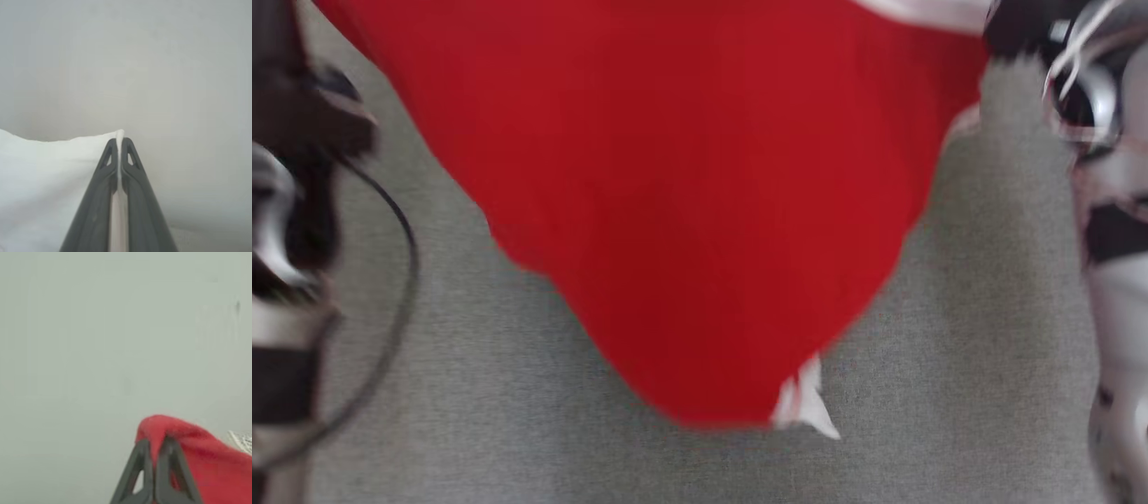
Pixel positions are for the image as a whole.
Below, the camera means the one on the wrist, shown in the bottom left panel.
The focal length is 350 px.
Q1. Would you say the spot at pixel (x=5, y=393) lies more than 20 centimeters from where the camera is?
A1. yes

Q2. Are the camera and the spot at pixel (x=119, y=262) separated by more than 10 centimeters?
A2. yes

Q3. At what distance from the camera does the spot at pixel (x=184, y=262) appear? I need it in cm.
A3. around 34 centimeters

